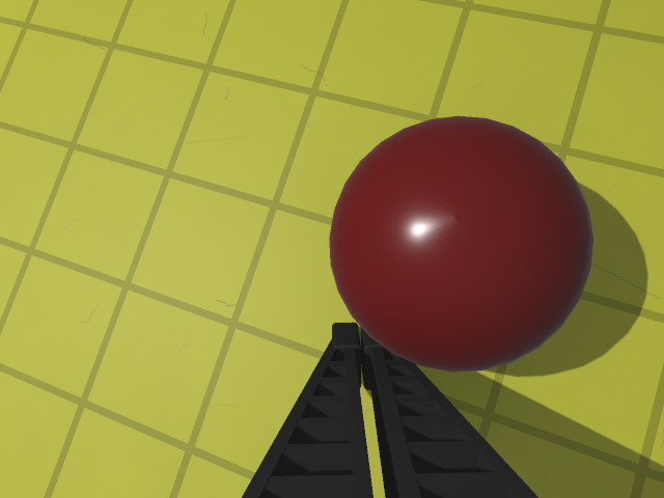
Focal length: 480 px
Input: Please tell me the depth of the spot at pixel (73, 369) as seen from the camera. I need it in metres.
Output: roughly 0.154 m
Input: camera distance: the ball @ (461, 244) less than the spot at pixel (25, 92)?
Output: yes
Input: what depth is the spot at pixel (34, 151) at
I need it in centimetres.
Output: roughly 17.0 cm
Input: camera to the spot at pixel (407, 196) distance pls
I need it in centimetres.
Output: roughly 8.8 cm
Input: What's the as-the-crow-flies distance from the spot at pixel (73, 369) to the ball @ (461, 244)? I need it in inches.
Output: roughly 5.2 in
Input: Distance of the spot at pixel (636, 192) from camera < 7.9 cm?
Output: no
